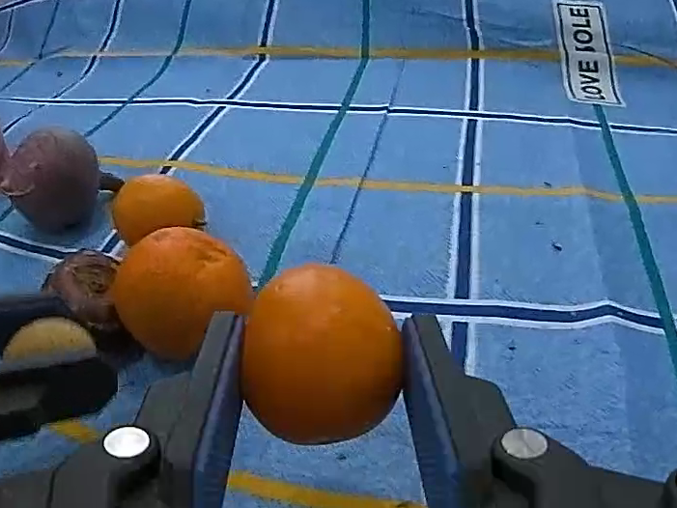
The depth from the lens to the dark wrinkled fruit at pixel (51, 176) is 0.249 m.
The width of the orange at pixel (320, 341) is 0.031 m.
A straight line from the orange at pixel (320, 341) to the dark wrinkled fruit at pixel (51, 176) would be 0.189 m long.
